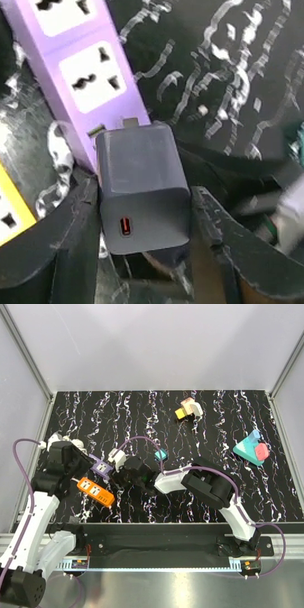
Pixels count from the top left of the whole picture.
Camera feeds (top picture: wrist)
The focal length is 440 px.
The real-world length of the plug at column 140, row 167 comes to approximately 4.4 cm.
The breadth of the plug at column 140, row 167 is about 2.6 cm.
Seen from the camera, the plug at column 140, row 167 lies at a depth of 13.9 cm.
